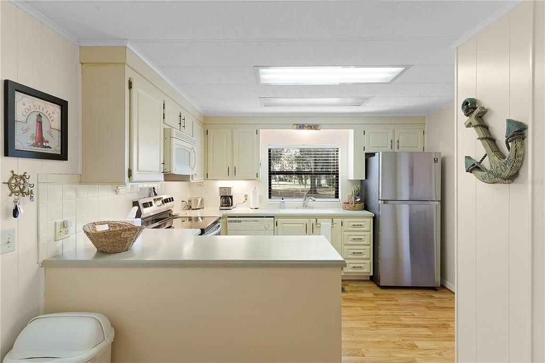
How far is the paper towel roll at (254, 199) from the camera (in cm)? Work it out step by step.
Edges: (254, 187), (254, 209)
Actual span ≈ 32.3 cm
Span in the image = 209 - 187 = 22 px
Focal length ≈ 310 px
Depth = focal length · actual span / span in the image = 310 · 32.3 / 22 = 455.1 cm
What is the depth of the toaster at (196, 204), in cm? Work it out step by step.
Edges: (187, 203), (204, 203)
Actual span ≈ 24.3 cm
Span in the image = 204 - 187 = 17 px
Depth = focal length · actual span / span in the image = 310 · 24.3 / 17 = 443.1 cm
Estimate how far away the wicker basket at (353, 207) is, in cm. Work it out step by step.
Edges: (342, 206), (364, 206)
Actual span ≈ 32.0 cm
Span in the image = 364 - 342 = 22 px
Depth = focal length · actual span / span in the image = 310 · 32.0 / 22 = 450.9 cm
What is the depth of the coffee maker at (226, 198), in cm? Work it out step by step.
Edges: (225, 186), (226, 209)
Actual span ≈ 34.0 cm
Span in the image = √((226 - 225)² + (209 - 186)²) = 23 px
Depth = focal length · actual span / span in the image = 310 · 34.0 / 23 = 458.3 cm
